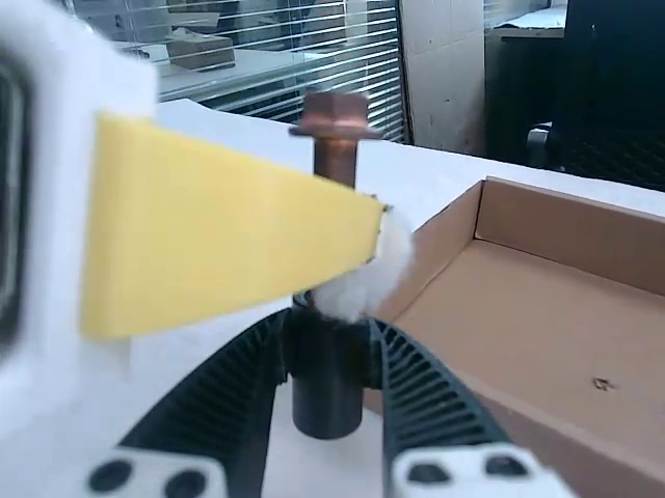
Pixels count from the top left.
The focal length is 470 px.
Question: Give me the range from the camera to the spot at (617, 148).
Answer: The distance between the camera and the spot at (617, 148) comes out to 64.1 centimeters.

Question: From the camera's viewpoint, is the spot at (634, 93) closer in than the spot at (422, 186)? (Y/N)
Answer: N.

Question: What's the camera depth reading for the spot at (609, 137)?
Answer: Seen from the camera, the spot at (609, 137) lies at a depth of 64.1 centimeters.

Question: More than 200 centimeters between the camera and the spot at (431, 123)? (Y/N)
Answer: N.

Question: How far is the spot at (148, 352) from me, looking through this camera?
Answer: From the viewpoint of this photo, the spot at (148, 352) is 23.6 centimeters away.

